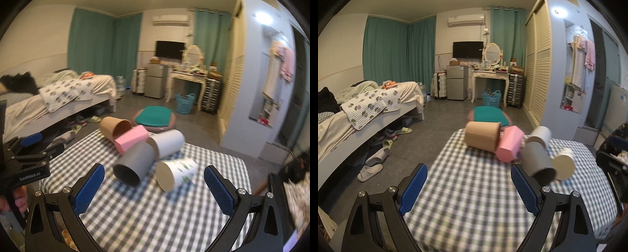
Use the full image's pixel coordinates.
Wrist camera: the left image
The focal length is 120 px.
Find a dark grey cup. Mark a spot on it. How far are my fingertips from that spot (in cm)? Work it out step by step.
Where the fingertips would meet: at (155, 163), depth ≈ 12.9 cm
Dark grey cup: at (133, 166), depth ≈ 22.0 cm
Forward = object depth − fingertip depth = 22.0 − 12.9 = 9.1 cm
Right of the fingertips ≈ -4.1 cm
Down from the fingertips ≈ 3.4 cm
Straight-line distance = √(forward² + right² + down²) = √(9.1² + (-4.1)² + 3.4²) = 10.5 cm
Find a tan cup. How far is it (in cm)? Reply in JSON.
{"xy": [114, 128], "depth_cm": 35.8}
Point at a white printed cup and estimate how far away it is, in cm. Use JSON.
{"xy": [176, 174], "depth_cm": 21.6}
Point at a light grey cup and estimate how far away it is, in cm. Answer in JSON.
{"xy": [167, 143], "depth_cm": 31.2}
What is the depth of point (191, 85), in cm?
235.9
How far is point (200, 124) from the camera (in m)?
1.800
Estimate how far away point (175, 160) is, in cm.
25.4
